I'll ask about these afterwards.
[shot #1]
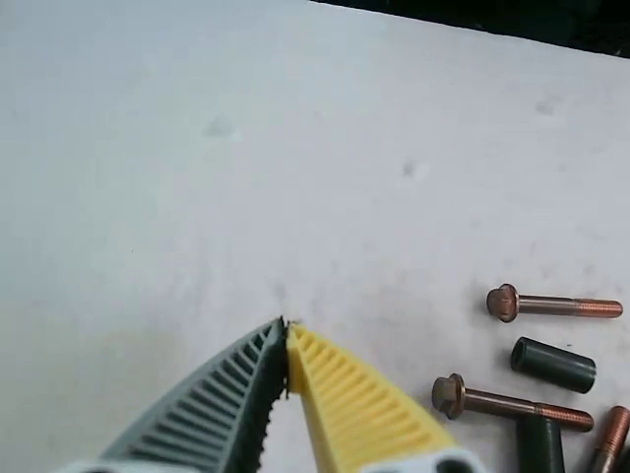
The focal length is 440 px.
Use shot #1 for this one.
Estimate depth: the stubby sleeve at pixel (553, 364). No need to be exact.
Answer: approximately 22 cm
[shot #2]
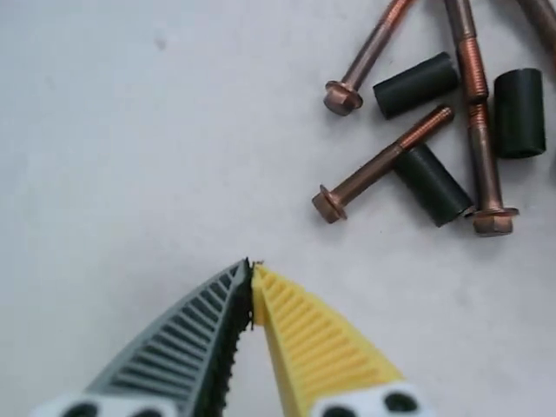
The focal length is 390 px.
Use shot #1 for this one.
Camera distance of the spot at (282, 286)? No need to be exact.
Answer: approximately 25 cm
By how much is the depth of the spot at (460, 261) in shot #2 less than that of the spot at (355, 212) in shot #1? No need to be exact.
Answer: 11 cm
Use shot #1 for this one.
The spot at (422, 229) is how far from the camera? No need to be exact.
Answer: approximately 28 cm
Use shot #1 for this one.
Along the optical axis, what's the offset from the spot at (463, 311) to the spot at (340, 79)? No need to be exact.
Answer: approximately 13 cm
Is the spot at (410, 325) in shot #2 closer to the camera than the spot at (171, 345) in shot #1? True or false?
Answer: true
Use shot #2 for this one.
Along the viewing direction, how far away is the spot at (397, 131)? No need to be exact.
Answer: approximately 20 cm
